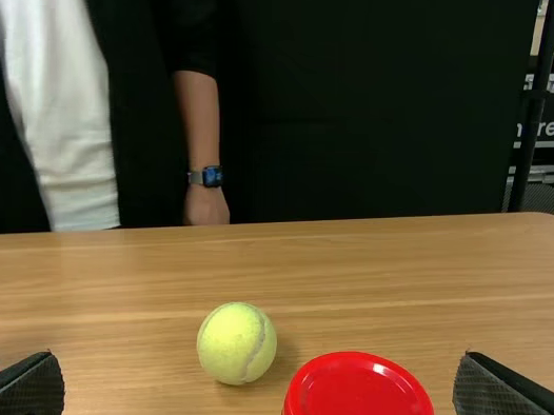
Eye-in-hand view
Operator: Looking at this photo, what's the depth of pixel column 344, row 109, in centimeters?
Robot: about 89 cm
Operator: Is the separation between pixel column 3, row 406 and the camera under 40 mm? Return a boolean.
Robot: false
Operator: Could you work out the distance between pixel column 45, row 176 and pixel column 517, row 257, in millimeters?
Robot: about 691 mm
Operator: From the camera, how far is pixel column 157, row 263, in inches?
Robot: about 21 in
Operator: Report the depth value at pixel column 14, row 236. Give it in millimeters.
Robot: about 614 mm
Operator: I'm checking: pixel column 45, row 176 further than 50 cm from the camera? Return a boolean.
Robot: true
